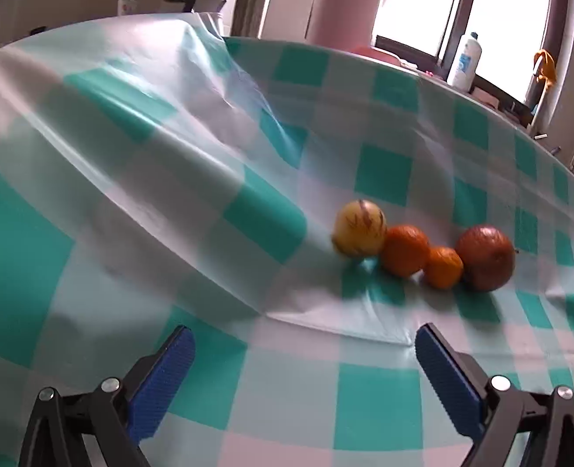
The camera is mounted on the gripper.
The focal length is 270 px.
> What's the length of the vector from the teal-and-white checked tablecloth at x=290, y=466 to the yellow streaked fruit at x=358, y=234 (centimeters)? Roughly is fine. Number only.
16
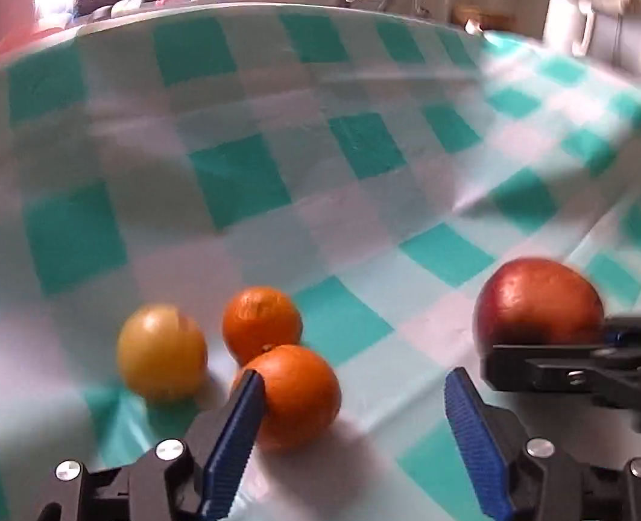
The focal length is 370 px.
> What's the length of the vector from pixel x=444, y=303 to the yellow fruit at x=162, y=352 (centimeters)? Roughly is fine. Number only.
16
